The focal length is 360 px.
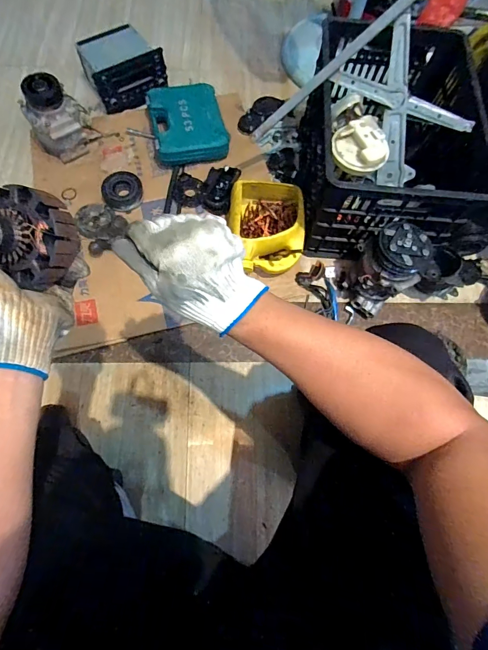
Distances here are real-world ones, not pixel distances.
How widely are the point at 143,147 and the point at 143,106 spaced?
0.529ft

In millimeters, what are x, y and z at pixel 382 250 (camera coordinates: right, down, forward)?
(282, -153, 732)

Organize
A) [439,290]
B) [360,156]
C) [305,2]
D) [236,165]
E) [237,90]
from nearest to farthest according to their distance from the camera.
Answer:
[360,156]
[439,290]
[236,165]
[237,90]
[305,2]

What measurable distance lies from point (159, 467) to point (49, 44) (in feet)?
4.69

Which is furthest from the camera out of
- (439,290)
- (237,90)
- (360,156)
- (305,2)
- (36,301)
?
(305,2)

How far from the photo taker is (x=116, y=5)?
1274 millimetres

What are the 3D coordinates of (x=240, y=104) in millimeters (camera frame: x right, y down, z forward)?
(-13, -696, 1102)

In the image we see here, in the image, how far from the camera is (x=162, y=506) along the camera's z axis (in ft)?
2.43

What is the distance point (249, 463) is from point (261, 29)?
4.710 ft

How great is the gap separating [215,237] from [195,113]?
0.86 meters

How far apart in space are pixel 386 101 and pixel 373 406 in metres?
0.74

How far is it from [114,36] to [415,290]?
1132mm

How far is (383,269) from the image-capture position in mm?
769

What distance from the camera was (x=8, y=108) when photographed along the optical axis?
1062mm

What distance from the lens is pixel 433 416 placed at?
0.29 meters

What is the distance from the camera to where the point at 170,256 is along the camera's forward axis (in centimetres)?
29.6

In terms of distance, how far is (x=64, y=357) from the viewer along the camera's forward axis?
813 mm

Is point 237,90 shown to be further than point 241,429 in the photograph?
Yes

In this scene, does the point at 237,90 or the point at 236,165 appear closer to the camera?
the point at 236,165

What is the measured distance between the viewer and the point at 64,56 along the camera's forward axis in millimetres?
1168

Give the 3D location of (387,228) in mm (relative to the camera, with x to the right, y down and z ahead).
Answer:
(303, -205, 756)

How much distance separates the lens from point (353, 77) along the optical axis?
0.75 m

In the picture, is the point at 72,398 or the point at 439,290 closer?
the point at 72,398
